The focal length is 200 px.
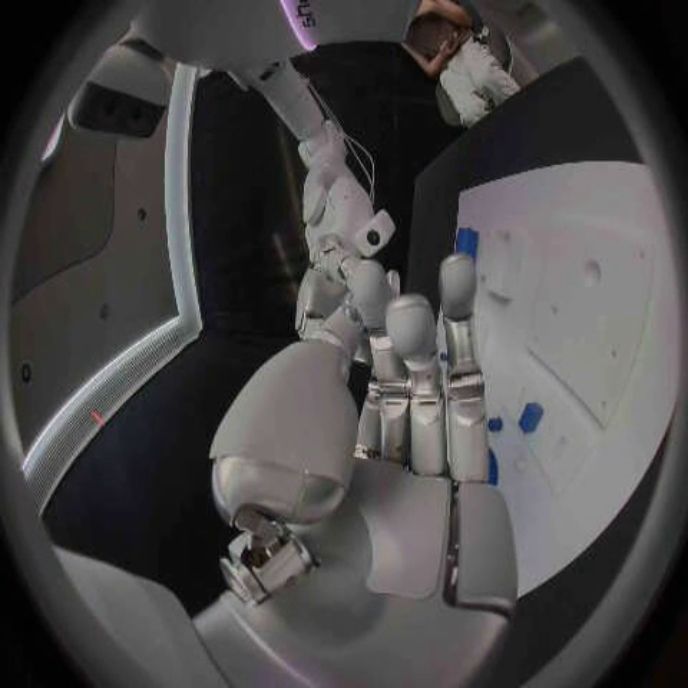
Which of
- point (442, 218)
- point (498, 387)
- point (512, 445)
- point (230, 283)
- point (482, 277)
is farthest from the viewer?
point (230, 283)

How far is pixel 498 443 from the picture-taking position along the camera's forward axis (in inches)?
7.39

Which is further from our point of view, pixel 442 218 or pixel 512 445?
pixel 442 218

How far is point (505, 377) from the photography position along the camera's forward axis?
0.188 meters

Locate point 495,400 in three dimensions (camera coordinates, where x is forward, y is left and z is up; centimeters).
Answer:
(20.3, -19.1, -5.9)

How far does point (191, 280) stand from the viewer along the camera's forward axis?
1.408m

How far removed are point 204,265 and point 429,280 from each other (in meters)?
1.714

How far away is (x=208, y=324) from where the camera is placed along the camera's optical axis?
1.636 metres

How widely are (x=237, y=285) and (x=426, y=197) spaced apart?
1424 mm

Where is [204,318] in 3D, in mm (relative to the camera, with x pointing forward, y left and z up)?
(1585, 1388, 192)

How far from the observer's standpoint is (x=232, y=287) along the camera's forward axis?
140.1 centimetres

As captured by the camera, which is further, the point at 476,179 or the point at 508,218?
the point at 476,179

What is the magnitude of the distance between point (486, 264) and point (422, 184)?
0.438 metres

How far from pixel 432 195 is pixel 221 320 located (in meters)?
1.835

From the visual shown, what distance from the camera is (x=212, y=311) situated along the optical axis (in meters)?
1.549

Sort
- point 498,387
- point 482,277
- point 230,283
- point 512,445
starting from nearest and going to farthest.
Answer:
point 512,445
point 498,387
point 482,277
point 230,283

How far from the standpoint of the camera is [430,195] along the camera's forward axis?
0.452 metres

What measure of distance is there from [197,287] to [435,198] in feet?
6.302

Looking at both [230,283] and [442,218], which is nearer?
[442,218]

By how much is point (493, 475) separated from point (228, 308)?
1858mm

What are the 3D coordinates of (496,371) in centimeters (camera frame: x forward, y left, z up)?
(20.5, -19.3, -2.9)

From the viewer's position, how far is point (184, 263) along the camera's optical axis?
4.244ft

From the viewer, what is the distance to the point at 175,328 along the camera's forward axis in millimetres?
1368
